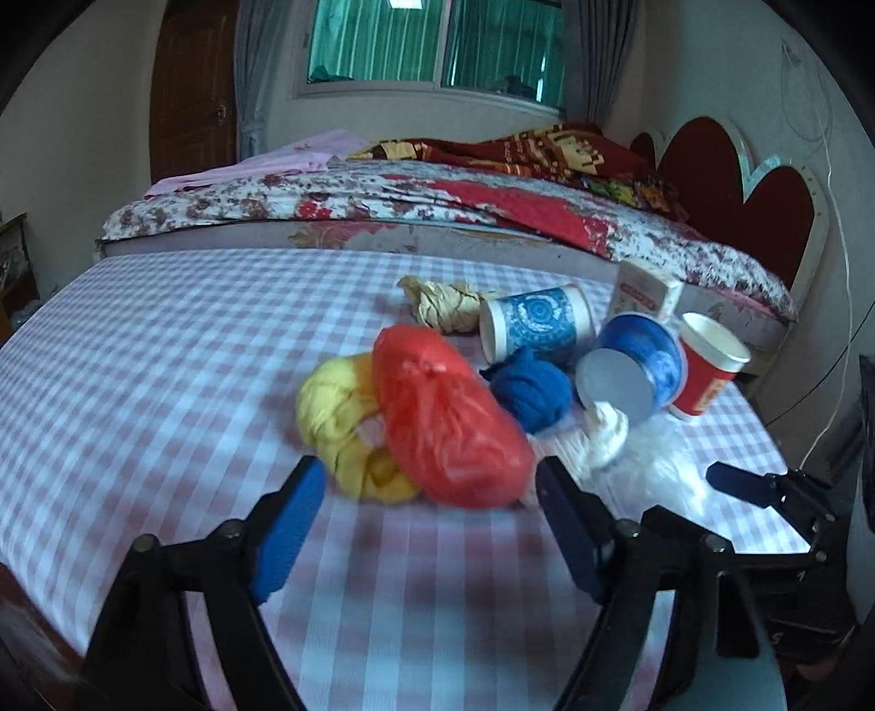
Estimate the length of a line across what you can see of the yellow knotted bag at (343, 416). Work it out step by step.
Physical span ~ 8.3 cm
Edges: (324, 361), (373, 500)
Span in the image = sqrt((373 - 324)**2 + (500 - 361)**2) = 147 px
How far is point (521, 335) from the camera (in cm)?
25.0
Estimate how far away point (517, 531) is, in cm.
16.6
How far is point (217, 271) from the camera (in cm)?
39.1
